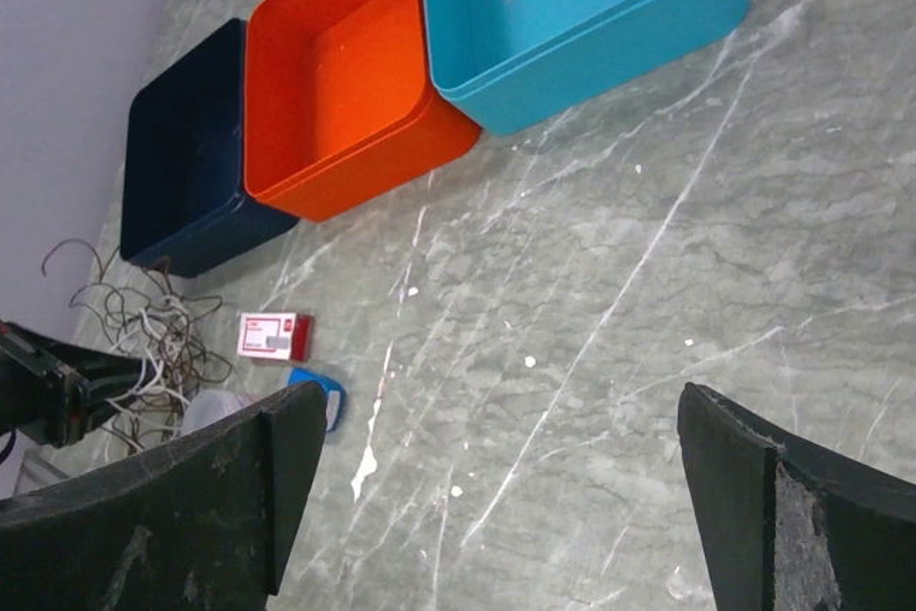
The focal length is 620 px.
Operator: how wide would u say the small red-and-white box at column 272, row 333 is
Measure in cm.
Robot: about 3.6 centimetres
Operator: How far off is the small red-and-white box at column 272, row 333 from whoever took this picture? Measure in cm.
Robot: about 48.6 centimetres
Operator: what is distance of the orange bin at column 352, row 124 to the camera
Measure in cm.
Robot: about 50.5 centimetres
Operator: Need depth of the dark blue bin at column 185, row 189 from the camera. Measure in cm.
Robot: about 62.5 centimetres
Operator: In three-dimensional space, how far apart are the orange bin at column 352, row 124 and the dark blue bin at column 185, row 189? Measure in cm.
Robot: about 24.0 centimetres
